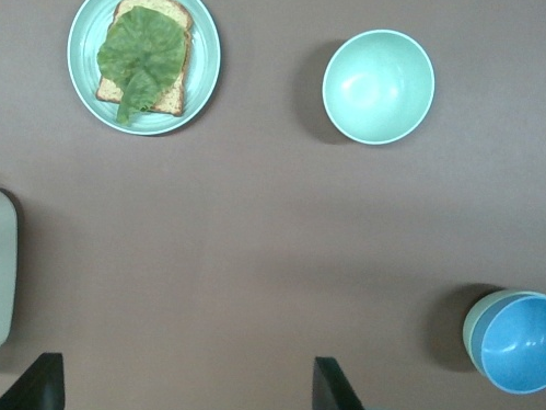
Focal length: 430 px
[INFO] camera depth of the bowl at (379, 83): 55.3 cm
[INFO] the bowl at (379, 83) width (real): 13.4 cm
